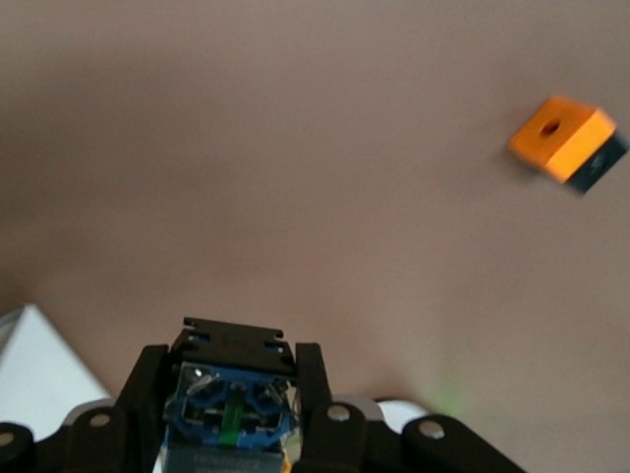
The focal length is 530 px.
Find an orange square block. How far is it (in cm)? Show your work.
Pixel: (563, 138)
Opposite edges: (536, 110), (602, 176)
Apparent size = sqrt((602 - 536)^2 + (176 - 110)^2) = 93 px
True size: about 9.8 cm
Distance = focal length * true size / apparent size = 530 * 9.8 / 93 = 55.8 cm
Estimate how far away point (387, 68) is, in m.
0.555
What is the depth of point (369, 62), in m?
0.551
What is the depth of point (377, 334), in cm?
68.1
